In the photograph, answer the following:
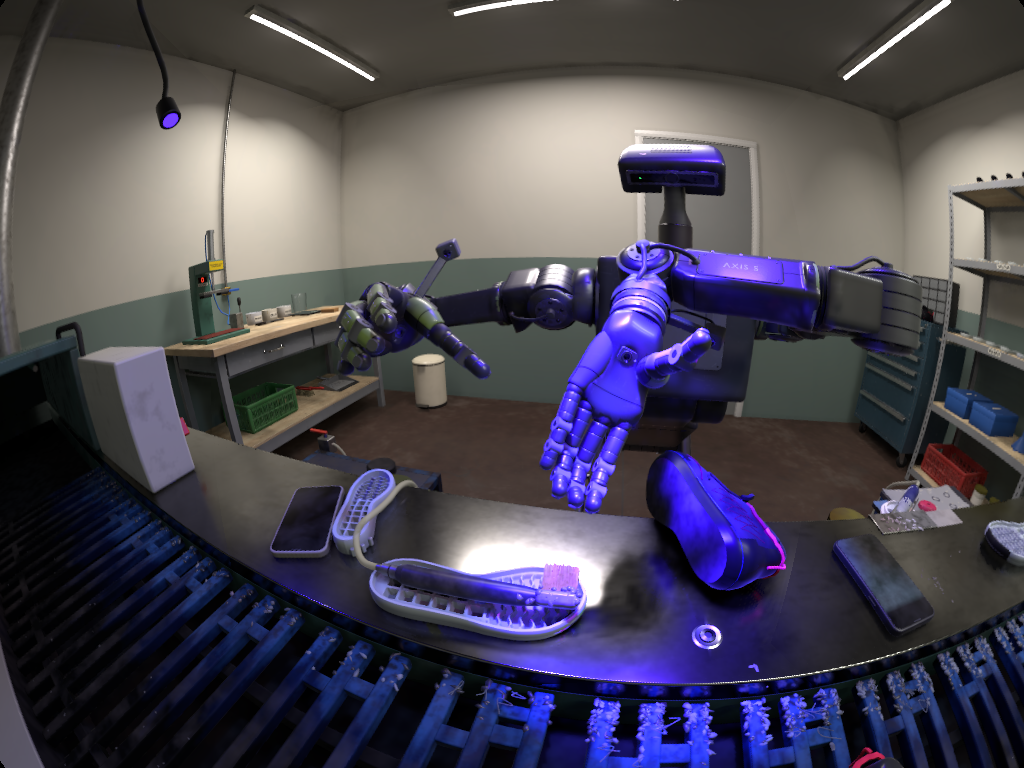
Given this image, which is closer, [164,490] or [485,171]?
[164,490]

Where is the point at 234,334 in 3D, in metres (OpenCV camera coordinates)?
(-1.450, -0.259, 1.628)

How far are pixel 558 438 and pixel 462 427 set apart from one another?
2241mm

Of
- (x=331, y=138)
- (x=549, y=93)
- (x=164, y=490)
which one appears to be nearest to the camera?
(x=164, y=490)

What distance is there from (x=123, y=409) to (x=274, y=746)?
1.638 ft

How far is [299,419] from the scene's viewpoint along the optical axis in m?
2.018

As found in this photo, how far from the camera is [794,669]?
191 millimetres

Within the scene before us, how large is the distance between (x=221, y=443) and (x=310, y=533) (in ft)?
1.337

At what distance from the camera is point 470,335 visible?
294.5cm

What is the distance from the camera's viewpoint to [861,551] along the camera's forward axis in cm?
28.2

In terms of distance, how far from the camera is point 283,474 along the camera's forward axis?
0.513 metres

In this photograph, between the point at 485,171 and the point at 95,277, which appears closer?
the point at 95,277

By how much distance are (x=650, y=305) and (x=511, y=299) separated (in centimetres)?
35.0

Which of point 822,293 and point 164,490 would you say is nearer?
point 822,293

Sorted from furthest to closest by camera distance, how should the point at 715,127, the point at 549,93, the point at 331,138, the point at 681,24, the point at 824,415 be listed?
the point at 331,138 → the point at 824,415 → the point at 549,93 → the point at 715,127 → the point at 681,24

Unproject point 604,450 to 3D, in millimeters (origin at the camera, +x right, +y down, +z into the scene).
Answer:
(86, 62, 348)

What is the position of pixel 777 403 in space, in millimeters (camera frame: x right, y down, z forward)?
(2040, 150, 2456)

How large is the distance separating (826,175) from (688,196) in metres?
1.183

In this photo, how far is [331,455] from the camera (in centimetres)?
110.7

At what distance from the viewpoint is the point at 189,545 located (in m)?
0.377

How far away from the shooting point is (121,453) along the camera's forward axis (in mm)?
423

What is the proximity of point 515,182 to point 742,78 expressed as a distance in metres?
1.950

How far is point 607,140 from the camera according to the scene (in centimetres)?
224.0
